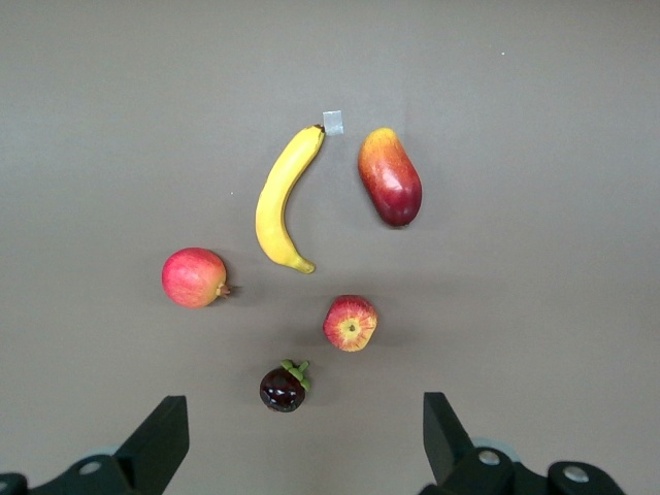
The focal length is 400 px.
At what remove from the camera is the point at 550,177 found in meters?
0.515

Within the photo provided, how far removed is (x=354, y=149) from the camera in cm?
52.0

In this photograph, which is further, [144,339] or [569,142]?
[144,339]

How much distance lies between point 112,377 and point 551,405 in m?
0.632

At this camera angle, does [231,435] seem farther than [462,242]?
Yes

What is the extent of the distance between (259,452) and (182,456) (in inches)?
19.63

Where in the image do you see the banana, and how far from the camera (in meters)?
(283, 196), 0.501 meters

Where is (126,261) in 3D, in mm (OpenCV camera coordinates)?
(-289, 13, 554)

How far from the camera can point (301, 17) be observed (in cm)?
49.9

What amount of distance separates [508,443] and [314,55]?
0.598 meters

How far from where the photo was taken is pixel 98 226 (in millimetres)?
549

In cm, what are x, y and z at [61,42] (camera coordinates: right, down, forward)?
(-35.3, -27.2, 51.5)

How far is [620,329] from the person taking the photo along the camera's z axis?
0.539m

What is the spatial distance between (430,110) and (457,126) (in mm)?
40

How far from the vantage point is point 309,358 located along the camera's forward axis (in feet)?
1.852

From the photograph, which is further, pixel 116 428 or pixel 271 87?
pixel 116 428

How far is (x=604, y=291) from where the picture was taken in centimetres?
53.3

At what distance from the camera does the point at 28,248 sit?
557 mm
